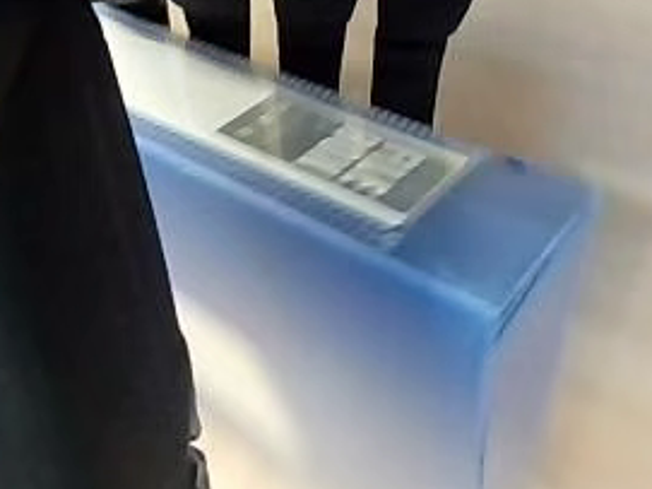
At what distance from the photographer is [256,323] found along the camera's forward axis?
0.151 metres

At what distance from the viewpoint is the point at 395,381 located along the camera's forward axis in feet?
0.426

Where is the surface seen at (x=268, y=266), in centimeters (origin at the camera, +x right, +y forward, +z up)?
(-0.9, 11.7, -0.3)

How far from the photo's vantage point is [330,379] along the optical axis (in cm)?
15.1

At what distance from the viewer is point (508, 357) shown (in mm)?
114

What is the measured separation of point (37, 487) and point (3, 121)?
0.033 metres

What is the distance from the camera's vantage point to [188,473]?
0.287 feet

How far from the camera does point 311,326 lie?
0.124 metres

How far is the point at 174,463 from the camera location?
0.082m

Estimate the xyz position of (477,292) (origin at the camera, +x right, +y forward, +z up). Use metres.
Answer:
(0.020, 0.100, -0.006)

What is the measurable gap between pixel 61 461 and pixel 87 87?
0.033m

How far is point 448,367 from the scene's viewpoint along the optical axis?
0.381ft

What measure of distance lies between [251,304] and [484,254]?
4.6 cm

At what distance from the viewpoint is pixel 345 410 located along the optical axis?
0.144 metres

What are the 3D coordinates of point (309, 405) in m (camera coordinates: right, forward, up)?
(-0.004, 0.165, -0.035)
